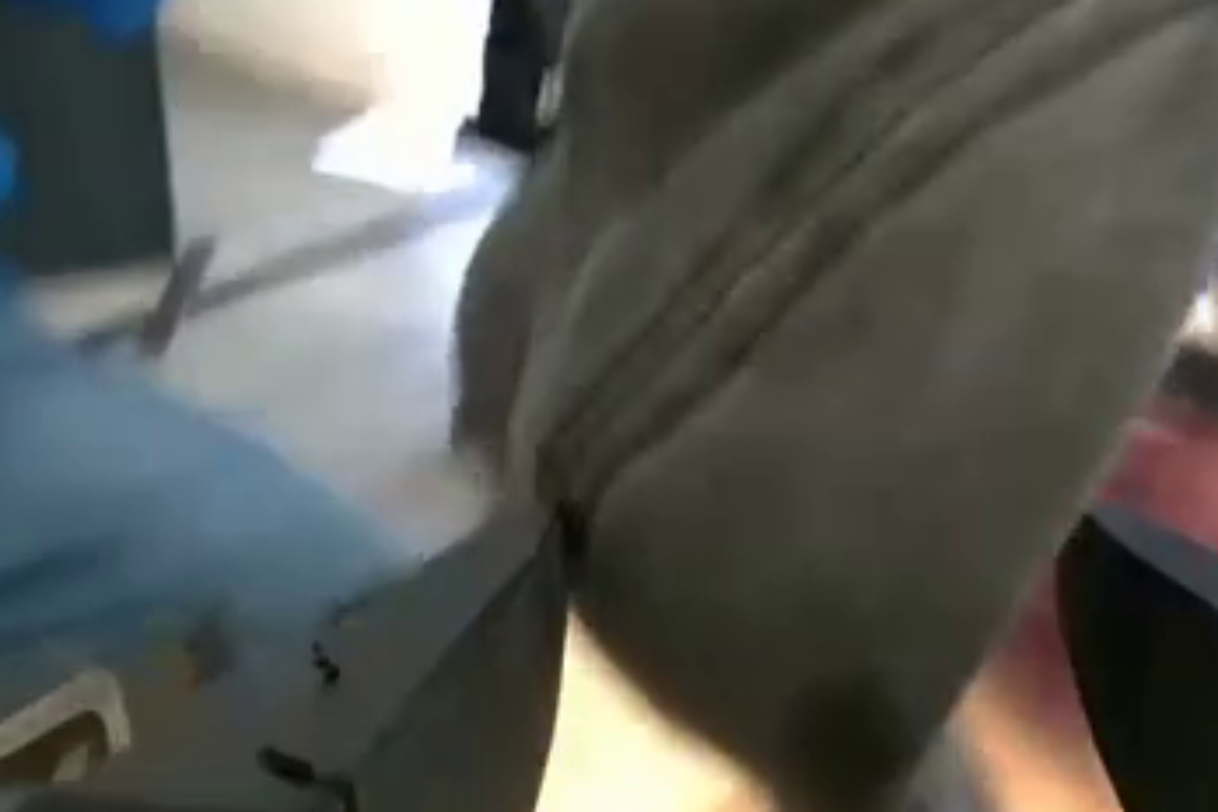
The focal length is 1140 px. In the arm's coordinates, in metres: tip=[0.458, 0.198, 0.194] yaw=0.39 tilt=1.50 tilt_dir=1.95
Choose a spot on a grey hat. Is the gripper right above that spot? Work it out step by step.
Grey hat: pixel (946, 243)
Where the gripper would land: (830, 540)
Error right in the picture ≈ 0.003 m
Error up in the picture ≈ -0.002 m
Picture right, in the arm's axes = (cos(yaw), sin(yaw)) = (cos(0.39), sin(0.39)) = (0.925, 0.380)
Picture up, in the arm's axes = (-sin(yaw), cos(yaw)) = (-0.380, 0.925)
Move = error right × picture right + error up × picture up = 0.003 × (0.925, 0.380) + (-0.002) × (-0.380, 0.925) = (0.004, -0.001) m
New position = tip + move = (0.458, 0.198) + (0.004, -0.001) = (0.462, 0.197) m
Length of the move = √(0.004² + (-0.001)²) = 0.004 m
Lined up (within 0.02 m)? 0.004 < 0.02, so yes
